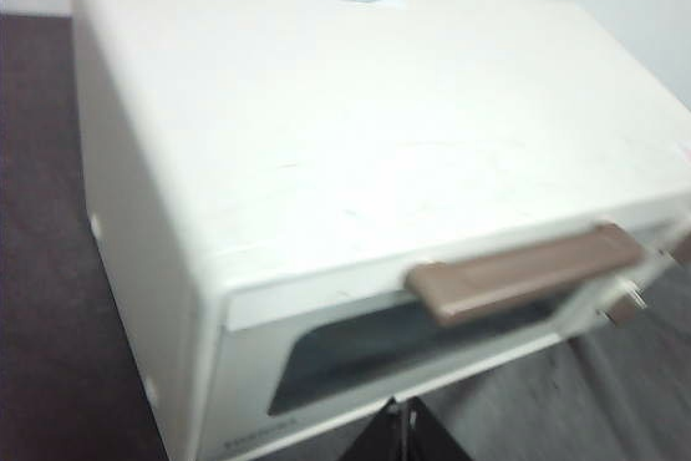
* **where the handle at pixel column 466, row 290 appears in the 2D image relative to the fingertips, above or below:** Above.
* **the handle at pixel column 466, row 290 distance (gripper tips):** 12 centimeters.
